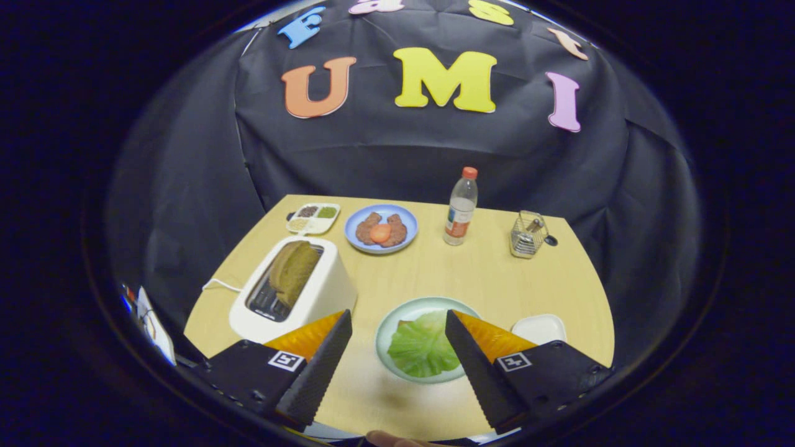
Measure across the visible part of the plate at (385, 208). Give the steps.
Actual span ≈ 20.3 cm
Edges: (345, 229), (417, 229)
Apparent span = 417 - 345 = 72 px
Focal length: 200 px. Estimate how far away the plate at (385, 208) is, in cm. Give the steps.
Distance = focal length · actual span / apparent span = 200 · 20.3 / 72 = 56.4 cm
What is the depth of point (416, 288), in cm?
41.2
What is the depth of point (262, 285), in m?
0.23
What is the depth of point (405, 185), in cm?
77.8
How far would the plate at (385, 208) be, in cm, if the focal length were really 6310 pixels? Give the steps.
Distance = focal length · actual span / apparent span = 6310 · 20.3 / 72 = 1779.1 cm
